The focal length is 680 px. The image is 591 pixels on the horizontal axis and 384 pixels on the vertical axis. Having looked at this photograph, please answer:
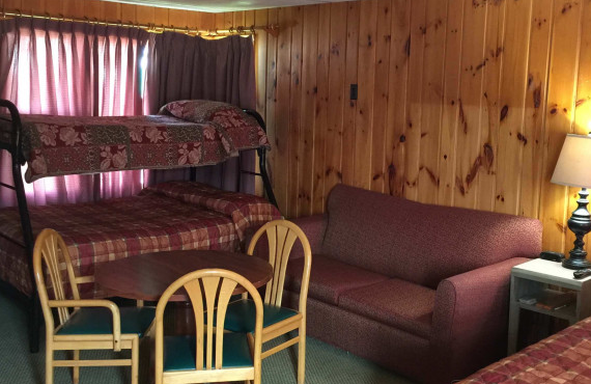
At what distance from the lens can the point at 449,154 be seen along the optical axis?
4231 mm

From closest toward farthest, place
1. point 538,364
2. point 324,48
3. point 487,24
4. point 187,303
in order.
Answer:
1. point 538,364
2. point 187,303
3. point 487,24
4. point 324,48

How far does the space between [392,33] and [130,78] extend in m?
2.24

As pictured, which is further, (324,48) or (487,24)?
(324,48)

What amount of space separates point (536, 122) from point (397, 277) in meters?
1.25

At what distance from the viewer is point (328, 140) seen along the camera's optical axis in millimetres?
5058

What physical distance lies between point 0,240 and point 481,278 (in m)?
3.05

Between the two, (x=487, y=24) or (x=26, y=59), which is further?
(x=26, y=59)

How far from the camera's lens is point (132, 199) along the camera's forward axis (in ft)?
17.8

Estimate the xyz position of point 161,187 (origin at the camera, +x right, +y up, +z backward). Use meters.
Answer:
(-1.06, 0.04, -5.52)

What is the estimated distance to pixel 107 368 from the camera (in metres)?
3.70

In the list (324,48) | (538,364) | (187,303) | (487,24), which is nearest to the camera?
(538,364)

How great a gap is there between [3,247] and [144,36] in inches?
81.2

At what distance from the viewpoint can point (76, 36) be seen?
527cm

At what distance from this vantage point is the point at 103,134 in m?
4.51

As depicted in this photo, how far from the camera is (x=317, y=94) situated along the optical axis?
5.11 m

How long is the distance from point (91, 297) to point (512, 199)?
2545 mm

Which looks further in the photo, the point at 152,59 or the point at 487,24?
the point at 152,59

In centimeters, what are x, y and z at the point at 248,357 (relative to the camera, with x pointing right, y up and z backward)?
(-19, -68, -286)

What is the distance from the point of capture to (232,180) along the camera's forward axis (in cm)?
566

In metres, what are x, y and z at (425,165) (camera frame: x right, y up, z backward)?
(0.84, 0.17, -4.38)

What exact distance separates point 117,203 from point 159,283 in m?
2.31

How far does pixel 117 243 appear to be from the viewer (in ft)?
14.0
